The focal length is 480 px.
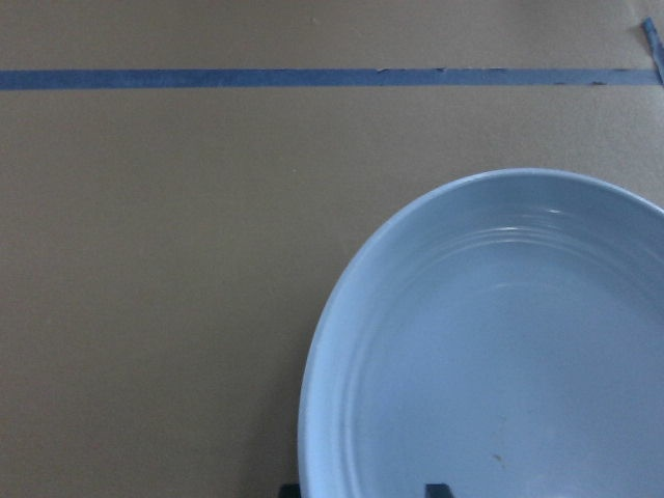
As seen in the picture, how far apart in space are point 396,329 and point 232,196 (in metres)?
0.085

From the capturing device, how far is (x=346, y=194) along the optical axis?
0.681 feet

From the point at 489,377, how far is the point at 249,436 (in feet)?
0.306

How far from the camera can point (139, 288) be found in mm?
181

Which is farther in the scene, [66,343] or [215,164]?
[215,164]

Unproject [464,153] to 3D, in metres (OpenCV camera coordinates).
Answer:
(0.061, -0.046, 0.225)

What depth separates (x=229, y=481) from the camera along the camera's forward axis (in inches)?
6.51

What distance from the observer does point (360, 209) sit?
0.207 metres

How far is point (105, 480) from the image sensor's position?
15.9 cm

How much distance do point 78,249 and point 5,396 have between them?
0.055 metres

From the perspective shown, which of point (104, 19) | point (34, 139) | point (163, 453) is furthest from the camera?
point (104, 19)

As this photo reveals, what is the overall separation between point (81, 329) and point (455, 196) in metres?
0.147

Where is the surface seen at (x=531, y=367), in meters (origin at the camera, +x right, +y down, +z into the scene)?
(0.079, 0.046, 0.192)

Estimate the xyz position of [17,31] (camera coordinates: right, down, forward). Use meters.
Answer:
(-0.135, -0.095, 0.205)

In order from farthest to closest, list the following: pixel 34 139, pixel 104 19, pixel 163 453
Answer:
pixel 104 19, pixel 34 139, pixel 163 453

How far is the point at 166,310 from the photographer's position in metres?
0.180

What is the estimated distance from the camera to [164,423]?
0.168 m

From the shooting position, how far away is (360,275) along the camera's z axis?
17.5 centimetres

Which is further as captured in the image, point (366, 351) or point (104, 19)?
point (104, 19)

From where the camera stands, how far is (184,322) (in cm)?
17.9

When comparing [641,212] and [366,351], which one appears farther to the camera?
[641,212]

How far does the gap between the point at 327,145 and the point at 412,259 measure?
0.216 feet

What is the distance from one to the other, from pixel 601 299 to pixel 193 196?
0.176m
